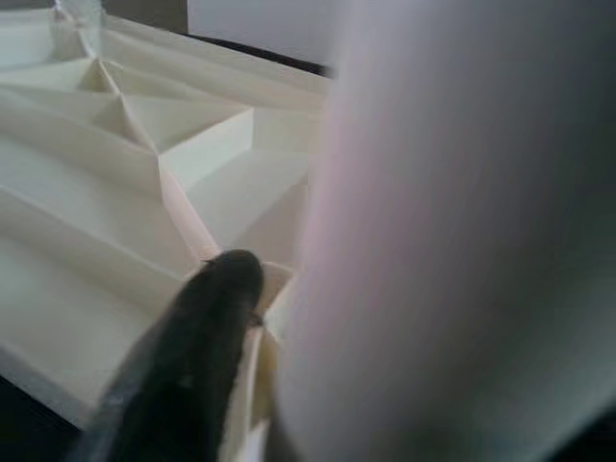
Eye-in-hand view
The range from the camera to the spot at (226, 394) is 6.5 cm.
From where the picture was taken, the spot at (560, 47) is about 5.0 cm away.
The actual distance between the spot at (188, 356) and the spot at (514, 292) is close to 4.9 cm.
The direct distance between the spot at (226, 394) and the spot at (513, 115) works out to 6.1 cm.
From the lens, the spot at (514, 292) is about 5.0 cm away.
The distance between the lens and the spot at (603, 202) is 4.7 cm.
